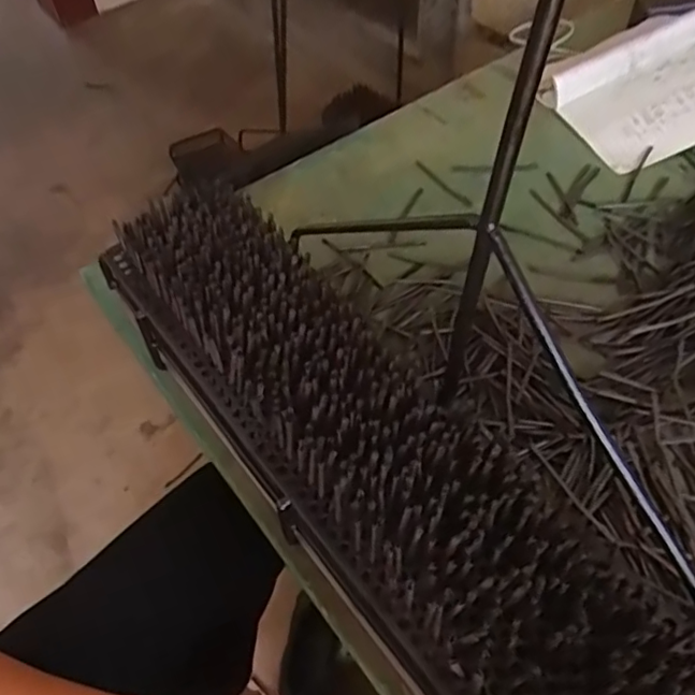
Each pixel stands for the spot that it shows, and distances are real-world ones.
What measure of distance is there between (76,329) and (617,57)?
4.068 feet

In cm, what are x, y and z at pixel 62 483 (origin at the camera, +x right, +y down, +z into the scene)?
(-59.0, 28.3, 122.3)

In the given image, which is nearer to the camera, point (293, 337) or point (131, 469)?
point (293, 337)

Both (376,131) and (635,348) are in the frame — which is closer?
(635,348)

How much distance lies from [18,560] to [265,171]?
2.951 feet

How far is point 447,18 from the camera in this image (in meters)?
1.617

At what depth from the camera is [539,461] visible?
0.505 m

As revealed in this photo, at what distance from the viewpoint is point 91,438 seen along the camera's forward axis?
128.9 cm

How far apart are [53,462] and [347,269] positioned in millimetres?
944

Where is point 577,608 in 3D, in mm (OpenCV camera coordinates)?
(124, 142, 333)

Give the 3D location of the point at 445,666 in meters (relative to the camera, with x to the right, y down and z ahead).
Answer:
(0.056, 0.183, 0.344)

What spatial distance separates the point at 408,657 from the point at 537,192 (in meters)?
0.547

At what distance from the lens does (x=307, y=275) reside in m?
0.494

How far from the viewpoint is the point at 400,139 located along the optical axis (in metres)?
0.820

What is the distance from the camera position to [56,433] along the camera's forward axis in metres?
1.317

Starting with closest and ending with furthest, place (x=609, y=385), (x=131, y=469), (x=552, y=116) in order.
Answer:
1. (x=609, y=385)
2. (x=552, y=116)
3. (x=131, y=469)

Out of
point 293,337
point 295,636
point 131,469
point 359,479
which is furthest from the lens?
point 131,469

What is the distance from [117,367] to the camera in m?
1.394

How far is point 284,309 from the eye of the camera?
1.536ft

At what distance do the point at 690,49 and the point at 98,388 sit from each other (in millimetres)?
1230

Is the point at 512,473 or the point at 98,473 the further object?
the point at 98,473

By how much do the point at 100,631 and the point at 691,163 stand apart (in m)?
0.835

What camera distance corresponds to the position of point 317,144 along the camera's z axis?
81.5 cm
